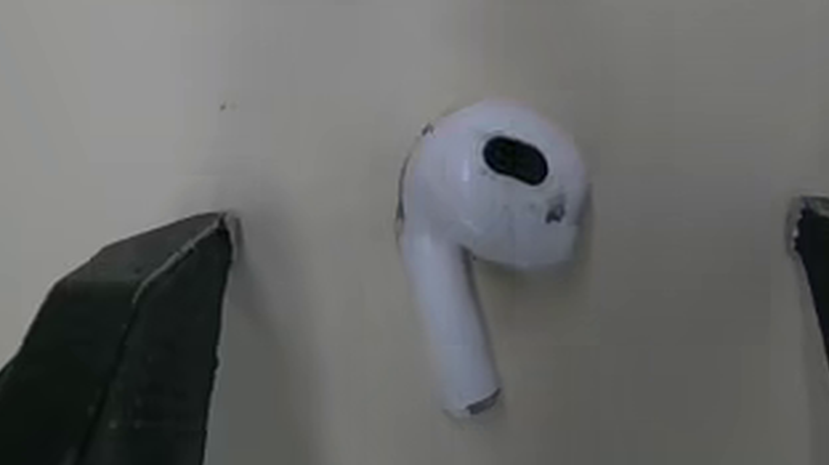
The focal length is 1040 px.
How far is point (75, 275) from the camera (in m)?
0.081
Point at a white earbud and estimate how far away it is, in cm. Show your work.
Location: (492, 179)
Endpoints: (425, 331), (538, 114)
Size in the image = √((538 − 425)² + (331 − 114)²) = 245 px
True size ≈ 2.4 cm
Depth = focal length × true size ÷ size in the image = 1040 × 2.4 ÷ 245 = 10.2 cm
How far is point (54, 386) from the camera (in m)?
0.068
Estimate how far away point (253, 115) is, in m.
0.102
